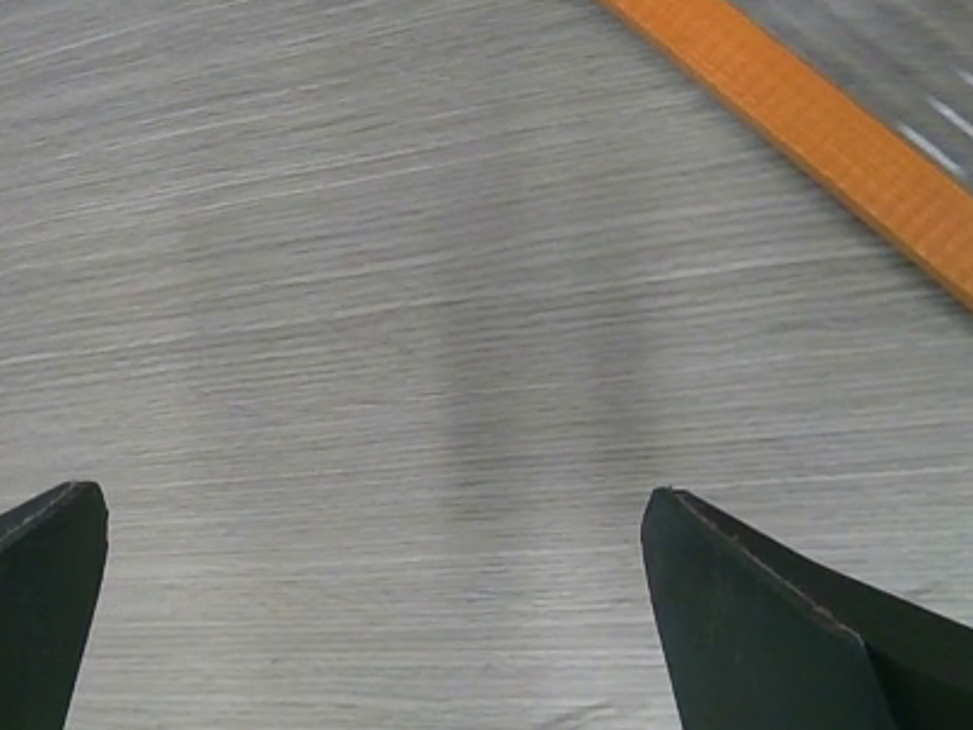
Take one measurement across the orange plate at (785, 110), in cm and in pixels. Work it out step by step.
Real span ~ 2.2 cm
Edges: (765, 136), (817, 73)
Span in pixels = sqrt((817 - 765)**2 + (136 - 73)**2) = 82 px
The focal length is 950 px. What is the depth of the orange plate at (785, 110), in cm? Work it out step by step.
Depth = focal length * real span / span in pixels = 950 * 2.2 / 82 = 25.5 cm
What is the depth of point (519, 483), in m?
0.301
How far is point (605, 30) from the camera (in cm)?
29.6
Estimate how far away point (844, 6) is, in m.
0.271
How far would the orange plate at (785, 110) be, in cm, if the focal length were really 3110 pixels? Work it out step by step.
Depth = focal length * real span / span in pixels = 3110 * 2.2 / 82 = 83.4 cm
